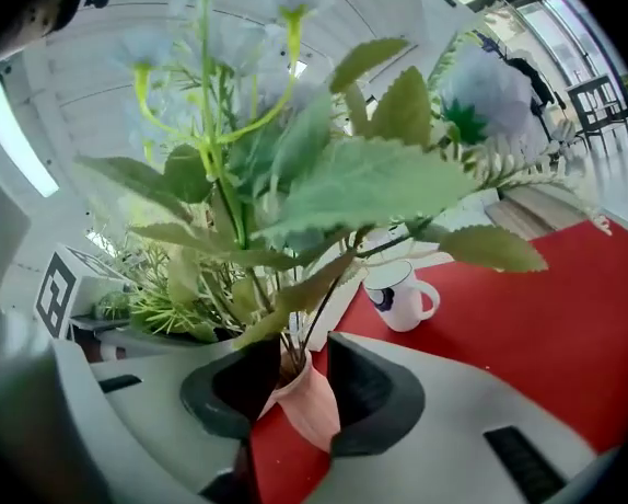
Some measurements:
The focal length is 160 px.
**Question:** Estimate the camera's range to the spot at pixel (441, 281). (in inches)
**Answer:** 11.0 in

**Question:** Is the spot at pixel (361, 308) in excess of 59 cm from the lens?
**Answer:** no

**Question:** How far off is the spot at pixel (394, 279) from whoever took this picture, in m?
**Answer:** 0.219 m

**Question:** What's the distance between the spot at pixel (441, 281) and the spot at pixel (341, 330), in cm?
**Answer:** 22.1 cm

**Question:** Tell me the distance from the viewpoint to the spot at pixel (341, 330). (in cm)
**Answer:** 32.1 cm

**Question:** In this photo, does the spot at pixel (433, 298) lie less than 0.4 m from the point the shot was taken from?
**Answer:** yes

